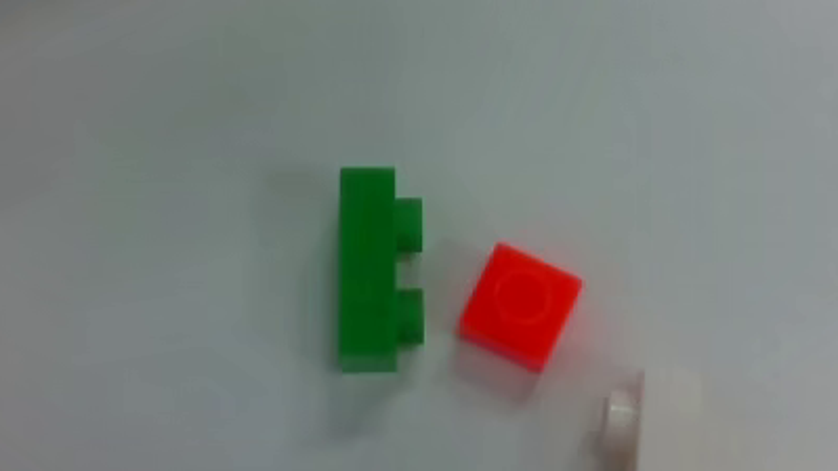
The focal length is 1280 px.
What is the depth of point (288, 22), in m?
0.23
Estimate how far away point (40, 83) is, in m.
0.23
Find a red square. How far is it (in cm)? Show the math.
Position in the image: (517, 312)
Edges: (499, 351), (541, 261)
Apparent span = √((541 − 499)² + (351 − 261)²) = 99 px
Actual span ≈ 1.6 cm
Depth = focal length × actual span / apparent span = 1280 × 1.6 / 99 = 20.7 cm
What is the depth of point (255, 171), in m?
0.23
